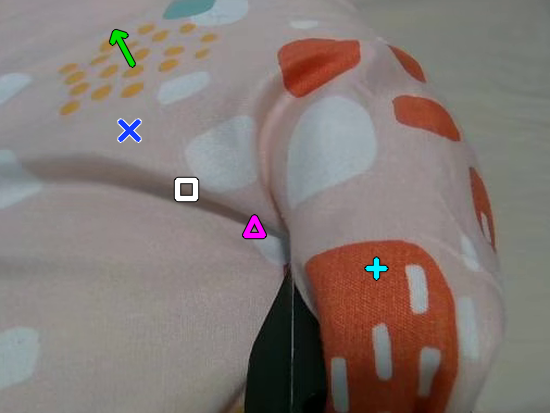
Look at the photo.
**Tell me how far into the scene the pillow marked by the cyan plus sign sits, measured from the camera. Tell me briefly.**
Maybe 6.5 cm.

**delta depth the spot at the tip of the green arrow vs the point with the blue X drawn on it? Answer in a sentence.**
The spot at the tip of the green arrow is 4.4 cm farther back.

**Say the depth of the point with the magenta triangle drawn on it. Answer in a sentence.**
The point with the magenta triangle drawn on it sits about 11.0 cm away.

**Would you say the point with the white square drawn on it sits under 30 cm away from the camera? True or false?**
true

